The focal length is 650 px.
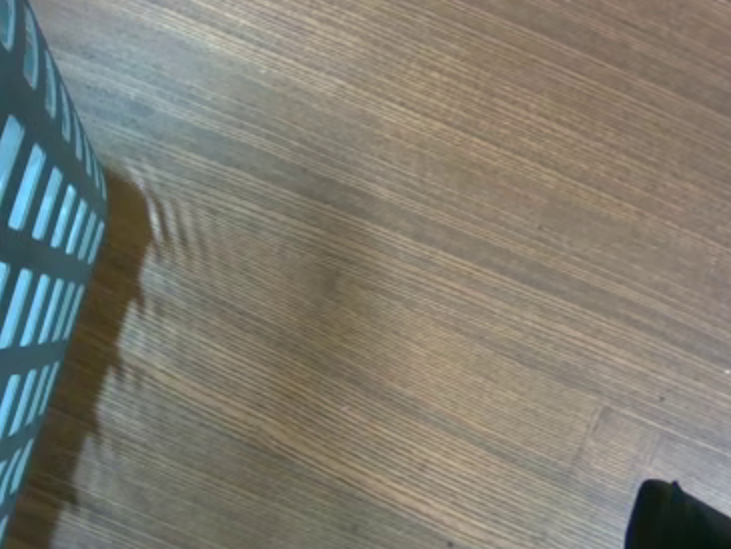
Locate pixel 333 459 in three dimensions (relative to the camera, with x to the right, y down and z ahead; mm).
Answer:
(-18, 100, 348)

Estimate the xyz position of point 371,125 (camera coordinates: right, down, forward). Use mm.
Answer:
(3, -84, 371)

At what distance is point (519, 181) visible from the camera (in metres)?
0.380

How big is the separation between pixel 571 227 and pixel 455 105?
96 mm

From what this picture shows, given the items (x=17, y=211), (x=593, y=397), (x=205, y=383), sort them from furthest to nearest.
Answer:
1. (x=593, y=397)
2. (x=205, y=383)
3. (x=17, y=211)

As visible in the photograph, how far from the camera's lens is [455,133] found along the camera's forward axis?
14.87 inches

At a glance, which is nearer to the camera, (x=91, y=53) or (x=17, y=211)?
(x=17, y=211)

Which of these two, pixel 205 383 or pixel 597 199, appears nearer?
pixel 205 383

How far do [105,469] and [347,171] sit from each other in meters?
0.208

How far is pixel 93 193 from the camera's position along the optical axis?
0.276 metres

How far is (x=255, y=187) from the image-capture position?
358 mm

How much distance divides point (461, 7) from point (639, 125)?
124 mm

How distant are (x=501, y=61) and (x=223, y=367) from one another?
0.236m

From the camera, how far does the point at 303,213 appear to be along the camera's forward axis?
1.181 ft

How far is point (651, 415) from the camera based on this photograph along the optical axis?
1.233 feet

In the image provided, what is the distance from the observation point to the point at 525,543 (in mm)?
358

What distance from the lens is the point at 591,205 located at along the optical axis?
1.261ft

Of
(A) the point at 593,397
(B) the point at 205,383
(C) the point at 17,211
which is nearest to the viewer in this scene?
(C) the point at 17,211

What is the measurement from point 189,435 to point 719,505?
29.6cm

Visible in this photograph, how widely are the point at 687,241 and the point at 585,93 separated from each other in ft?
0.340

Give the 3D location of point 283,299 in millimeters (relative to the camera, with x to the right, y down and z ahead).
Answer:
(-45, 14, 353)

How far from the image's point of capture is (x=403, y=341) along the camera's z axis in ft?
1.182
